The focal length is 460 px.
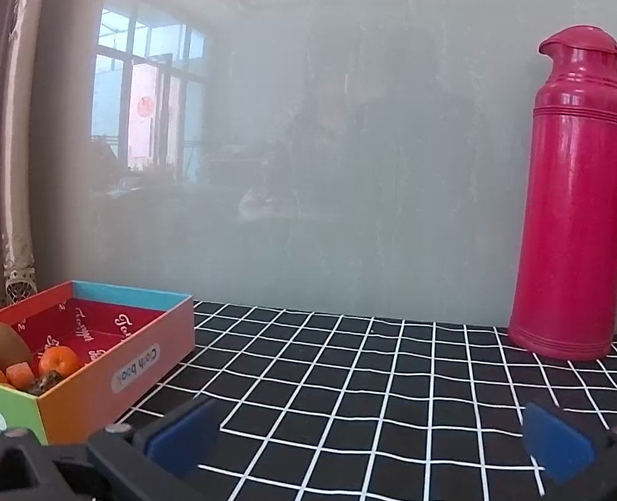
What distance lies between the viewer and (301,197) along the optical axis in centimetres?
62.2

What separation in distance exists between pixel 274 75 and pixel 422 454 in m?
0.506

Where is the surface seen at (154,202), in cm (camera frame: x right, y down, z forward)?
(-23.2, -7.4, 67.7)

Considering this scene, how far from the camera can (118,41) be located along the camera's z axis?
657 mm

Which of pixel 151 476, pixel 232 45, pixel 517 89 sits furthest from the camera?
pixel 232 45

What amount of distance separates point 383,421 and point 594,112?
377 mm

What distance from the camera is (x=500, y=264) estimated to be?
570 mm

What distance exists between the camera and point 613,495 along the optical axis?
55 millimetres

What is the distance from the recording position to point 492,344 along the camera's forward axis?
0.500 meters

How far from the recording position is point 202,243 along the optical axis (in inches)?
26.23

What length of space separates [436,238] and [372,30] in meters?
0.290

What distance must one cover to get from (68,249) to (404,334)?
1.880ft

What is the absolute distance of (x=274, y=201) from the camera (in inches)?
24.87

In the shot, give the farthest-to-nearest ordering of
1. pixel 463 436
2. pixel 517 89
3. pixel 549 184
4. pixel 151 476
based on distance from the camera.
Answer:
pixel 517 89, pixel 549 184, pixel 463 436, pixel 151 476

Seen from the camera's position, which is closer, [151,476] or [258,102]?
[151,476]

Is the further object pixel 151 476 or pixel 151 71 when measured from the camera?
pixel 151 71

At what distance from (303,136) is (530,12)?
349mm

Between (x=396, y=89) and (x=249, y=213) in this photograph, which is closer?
(x=396, y=89)

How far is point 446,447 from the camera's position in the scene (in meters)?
0.304

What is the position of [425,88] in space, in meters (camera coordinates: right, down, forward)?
(0.143, -0.210, 0.562)

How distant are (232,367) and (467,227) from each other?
340mm

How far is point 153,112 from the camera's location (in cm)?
65.8

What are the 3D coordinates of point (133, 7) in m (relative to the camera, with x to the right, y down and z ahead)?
(-0.290, -0.389, 0.643)
